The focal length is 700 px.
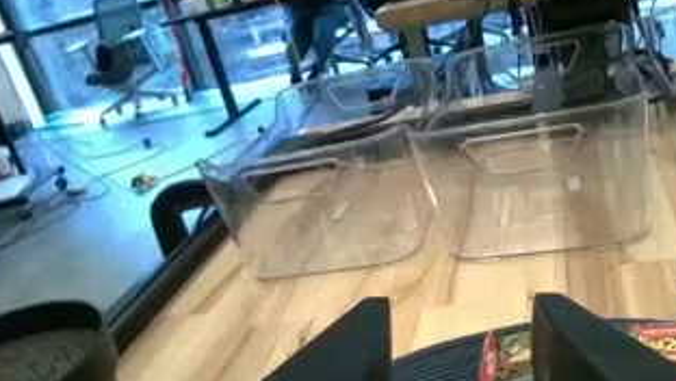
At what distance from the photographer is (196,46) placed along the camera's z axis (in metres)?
4.78

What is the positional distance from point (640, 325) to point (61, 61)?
5242mm

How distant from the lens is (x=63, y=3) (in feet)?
16.21

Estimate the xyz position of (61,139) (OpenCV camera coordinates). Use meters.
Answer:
(-1.874, -0.345, 4.995)

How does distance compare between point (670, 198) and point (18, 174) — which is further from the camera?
point (18, 174)

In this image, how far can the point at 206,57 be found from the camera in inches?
188.28

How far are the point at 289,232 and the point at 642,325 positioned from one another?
300 mm

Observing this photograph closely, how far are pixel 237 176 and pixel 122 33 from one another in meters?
4.67

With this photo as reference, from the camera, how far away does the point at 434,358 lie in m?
0.41

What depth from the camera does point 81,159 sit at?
462.4 cm

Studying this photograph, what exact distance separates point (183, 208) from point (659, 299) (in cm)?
49.7

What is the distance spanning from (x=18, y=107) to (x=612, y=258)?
5218 mm

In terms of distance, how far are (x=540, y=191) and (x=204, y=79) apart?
14.876 ft

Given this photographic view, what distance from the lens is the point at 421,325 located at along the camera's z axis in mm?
456

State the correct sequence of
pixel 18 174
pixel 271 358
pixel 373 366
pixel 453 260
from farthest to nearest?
pixel 18 174 > pixel 453 260 > pixel 271 358 > pixel 373 366

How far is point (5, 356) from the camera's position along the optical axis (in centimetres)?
38.4

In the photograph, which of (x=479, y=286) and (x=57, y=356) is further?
(x=479, y=286)

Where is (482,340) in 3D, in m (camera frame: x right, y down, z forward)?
(0.088, 0.091, 0.416)

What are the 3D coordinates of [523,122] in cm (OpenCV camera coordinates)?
(12.7, -4.6, 47.1)

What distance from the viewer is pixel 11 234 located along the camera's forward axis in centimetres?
395.2

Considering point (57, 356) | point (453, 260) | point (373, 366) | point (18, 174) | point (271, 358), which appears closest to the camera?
point (373, 366)

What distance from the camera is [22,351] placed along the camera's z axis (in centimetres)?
38.1
